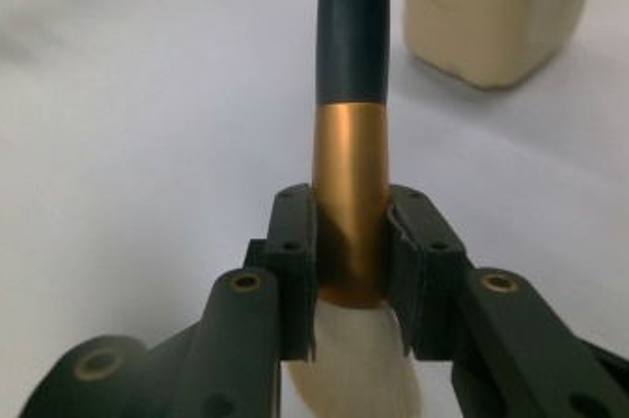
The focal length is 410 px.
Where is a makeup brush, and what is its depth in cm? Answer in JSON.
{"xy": [357, 383], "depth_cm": 7.8}
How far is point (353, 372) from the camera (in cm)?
7.8
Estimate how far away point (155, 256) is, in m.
0.21
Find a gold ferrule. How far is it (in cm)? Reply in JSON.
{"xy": [351, 193], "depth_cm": 7.9}
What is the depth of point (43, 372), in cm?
18.4
